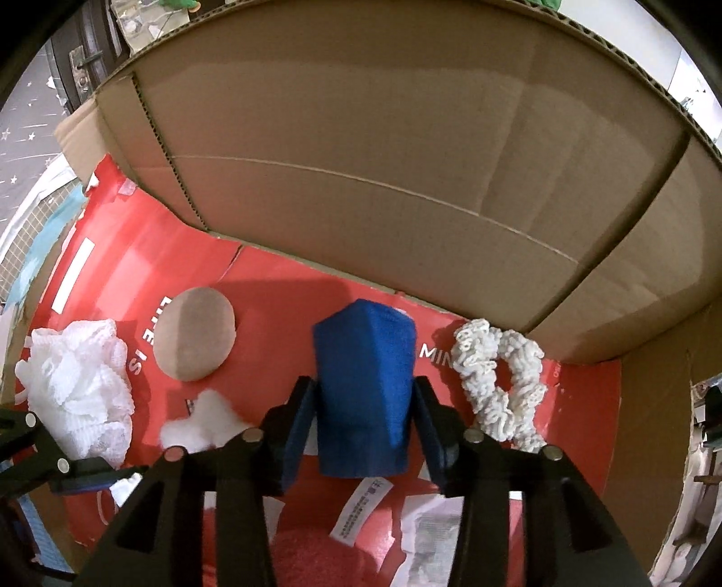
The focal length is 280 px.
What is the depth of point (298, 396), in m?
0.098
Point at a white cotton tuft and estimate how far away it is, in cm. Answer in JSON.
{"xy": [203, 422], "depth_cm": 9.9}
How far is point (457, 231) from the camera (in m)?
0.094
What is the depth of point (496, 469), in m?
0.061
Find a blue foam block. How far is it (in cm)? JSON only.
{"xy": [365, 388], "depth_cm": 9.8}
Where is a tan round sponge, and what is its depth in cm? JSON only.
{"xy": [195, 334], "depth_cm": 12.7}
